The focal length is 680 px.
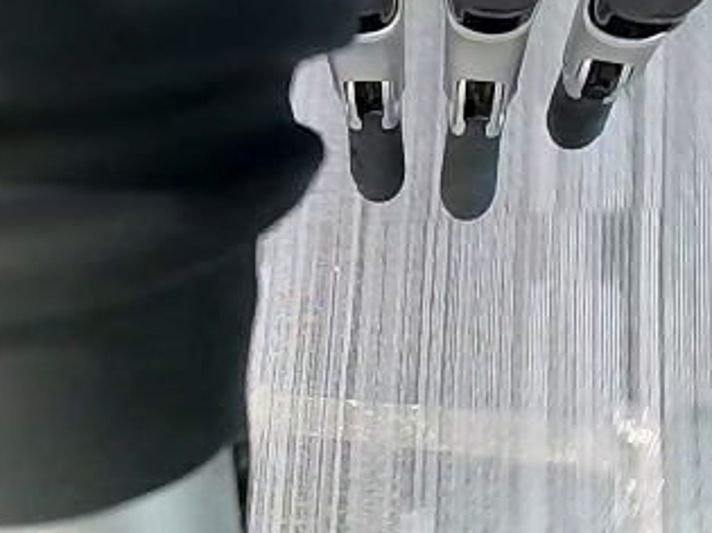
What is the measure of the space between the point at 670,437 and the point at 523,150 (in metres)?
0.236

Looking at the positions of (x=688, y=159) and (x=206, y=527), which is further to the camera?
(x=688, y=159)

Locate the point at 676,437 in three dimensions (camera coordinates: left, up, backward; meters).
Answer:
(-0.216, -0.115, -0.449)

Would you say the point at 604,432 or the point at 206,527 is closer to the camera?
the point at 206,527

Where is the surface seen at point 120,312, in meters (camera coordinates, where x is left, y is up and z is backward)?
(0.017, -0.003, -0.051)

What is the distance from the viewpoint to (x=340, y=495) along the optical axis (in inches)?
23.13

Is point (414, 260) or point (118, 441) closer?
point (118, 441)

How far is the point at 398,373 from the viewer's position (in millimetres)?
568

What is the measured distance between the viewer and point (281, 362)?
25.09 inches

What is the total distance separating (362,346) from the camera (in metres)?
0.591

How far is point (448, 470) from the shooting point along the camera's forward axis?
0.535 m

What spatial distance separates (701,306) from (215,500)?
45.9cm

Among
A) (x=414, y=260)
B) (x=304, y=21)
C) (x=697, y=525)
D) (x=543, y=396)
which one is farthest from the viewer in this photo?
(x=414, y=260)

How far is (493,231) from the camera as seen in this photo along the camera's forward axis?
53.5cm

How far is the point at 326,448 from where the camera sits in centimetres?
60.0

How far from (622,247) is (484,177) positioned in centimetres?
33.2

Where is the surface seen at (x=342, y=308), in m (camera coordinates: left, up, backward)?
(0.012, -0.036, -0.606)

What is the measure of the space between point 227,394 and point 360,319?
52.8 cm

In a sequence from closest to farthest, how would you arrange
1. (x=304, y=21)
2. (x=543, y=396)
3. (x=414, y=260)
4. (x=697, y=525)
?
(x=304, y=21)
(x=697, y=525)
(x=543, y=396)
(x=414, y=260)

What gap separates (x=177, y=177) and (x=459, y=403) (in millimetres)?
509

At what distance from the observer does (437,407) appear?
54.6cm

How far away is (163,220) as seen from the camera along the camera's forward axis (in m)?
0.048

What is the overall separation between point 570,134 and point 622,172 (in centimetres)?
33.6
